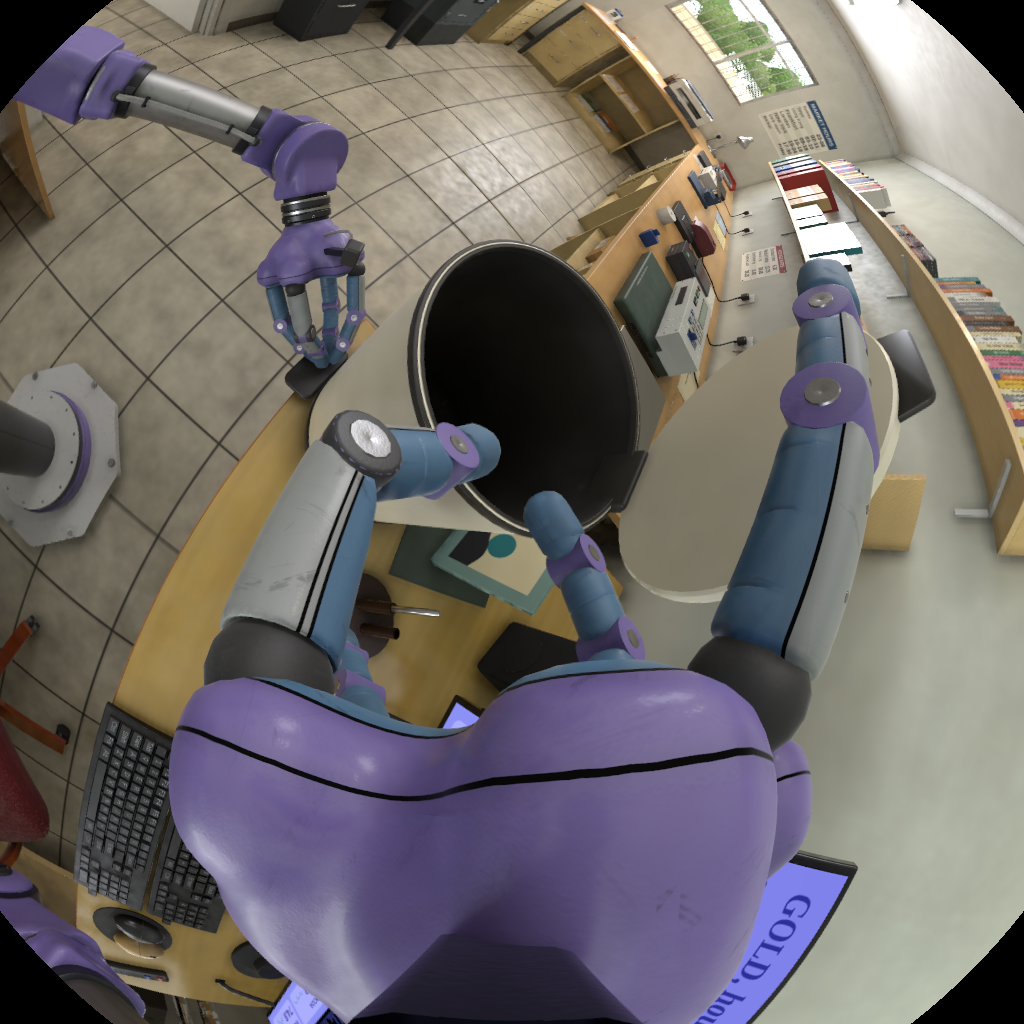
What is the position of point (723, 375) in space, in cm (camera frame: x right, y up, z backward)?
(19.4, 12.5, -30.8)

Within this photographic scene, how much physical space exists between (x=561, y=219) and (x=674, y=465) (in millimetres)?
2418

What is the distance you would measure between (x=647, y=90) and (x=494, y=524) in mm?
4391

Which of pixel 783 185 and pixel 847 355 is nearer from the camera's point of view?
pixel 847 355

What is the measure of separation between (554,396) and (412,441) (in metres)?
0.37

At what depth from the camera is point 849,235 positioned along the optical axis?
0.83m

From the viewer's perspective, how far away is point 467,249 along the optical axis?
233mm

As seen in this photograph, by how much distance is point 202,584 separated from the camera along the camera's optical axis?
384mm

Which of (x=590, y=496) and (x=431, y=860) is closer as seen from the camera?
(x=431, y=860)

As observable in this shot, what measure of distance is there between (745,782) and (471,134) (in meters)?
2.59

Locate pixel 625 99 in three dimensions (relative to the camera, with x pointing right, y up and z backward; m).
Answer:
(0.964, 3.505, -1.882)

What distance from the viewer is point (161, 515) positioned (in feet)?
2.70

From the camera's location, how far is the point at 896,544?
1.756ft

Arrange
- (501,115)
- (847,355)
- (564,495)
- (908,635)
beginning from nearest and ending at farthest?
(847,355) → (564,495) → (908,635) → (501,115)

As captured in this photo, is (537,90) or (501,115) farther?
(537,90)

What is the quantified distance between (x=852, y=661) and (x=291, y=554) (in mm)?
877

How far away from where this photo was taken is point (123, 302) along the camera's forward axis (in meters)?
0.65

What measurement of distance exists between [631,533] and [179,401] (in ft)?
4.16

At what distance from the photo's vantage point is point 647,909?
1.7 cm

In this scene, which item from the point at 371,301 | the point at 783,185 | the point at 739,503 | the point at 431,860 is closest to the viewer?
the point at 431,860

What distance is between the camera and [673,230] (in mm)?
1193

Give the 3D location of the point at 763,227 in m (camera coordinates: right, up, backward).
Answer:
(1.641, 1.856, -1.697)

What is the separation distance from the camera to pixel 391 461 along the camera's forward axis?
95mm
